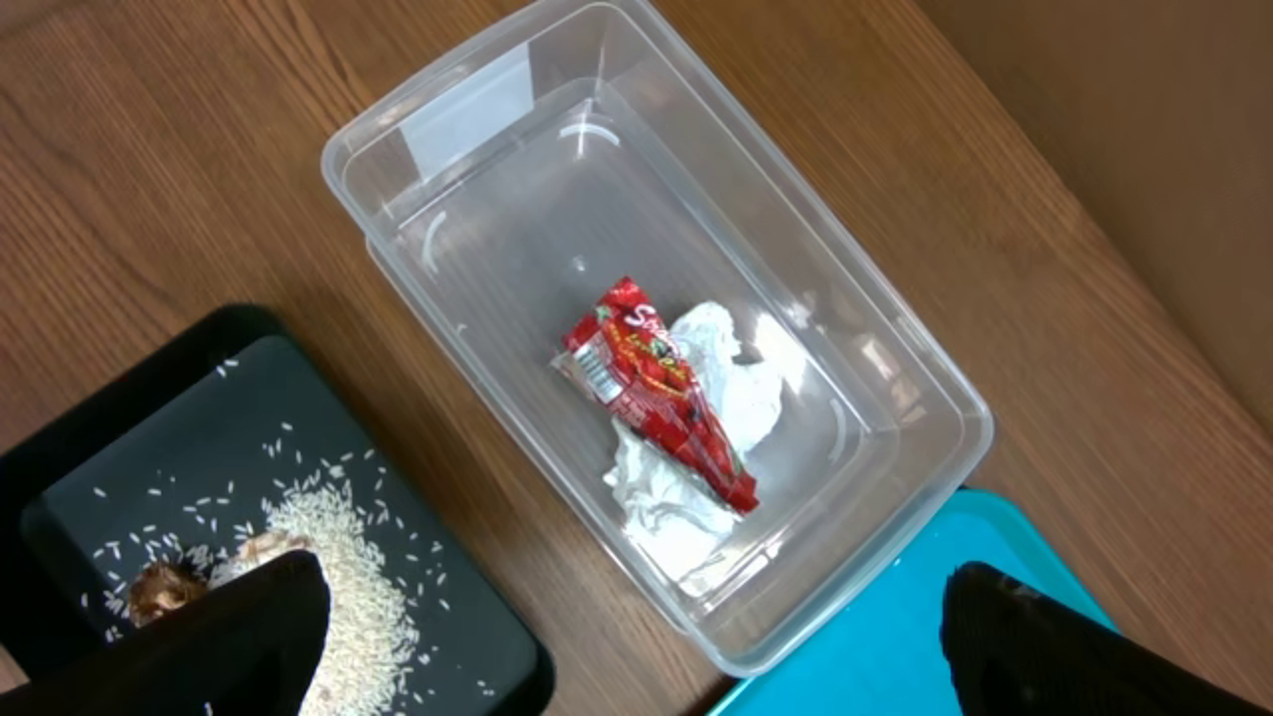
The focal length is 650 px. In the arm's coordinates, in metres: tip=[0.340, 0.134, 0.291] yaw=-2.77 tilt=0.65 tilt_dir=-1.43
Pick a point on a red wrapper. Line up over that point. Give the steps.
Red wrapper: pixel (625, 364)
Spot straight below the gripper: (550, 502)
Error right in the image ≈ 0.034 m
Error up in the image ≈ 0.073 m
Image right, in the arm's axes = (cos(yaw), sin(yaw)) = (cos(-2.77), sin(-2.77)) = (-0.932, -0.363)
Image up, in the arm's axes = (-sin(yaw), cos(yaw)) = (0.363, -0.932)
Move = error right × image right + error up × image up = 0.034 × (-0.932, -0.363) + 0.073 × (0.363, -0.932) = (-0.005, -0.080) m
Target = tip + move = (0.340, 0.134) + (-0.005, -0.080) = (0.335, 0.054) m
Distance to move = √((-0.005)² + (-0.080)²) = 0.080 m
Already lined up (within 0.02 m)? 0.080 ≥ 0.02, so no
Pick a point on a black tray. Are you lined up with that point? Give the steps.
Black tray: pixel (170, 434)
Spot straight below the gripper: (550, 502)
Error right in the image ≈ -0.212 m
Error up in the image ≈ 0.037 m
Image right, in the arm's axes = (cos(yaw), sin(yaw)) = (cos(-2.77), sin(-2.77)) = (-0.932, -0.363)
Image up, in the arm's axes = (-sin(yaw), cos(yaw)) = (0.363, -0.932)
Move = error right × image right + error up × image up = -0.212 × (-0.932, -0.363) + 0.037 × (0.363, -0.932) = (0.211, 0.042) m
Target = tip + move = (0.340, 0.134) + (0.211, 0.042) = (0.551, 0.176) m
Distance to move = √(0.211² + 0.042²) = 0.215 m
Lined up (within 0.02 m)? 0.215 ≥ 0.02, so no
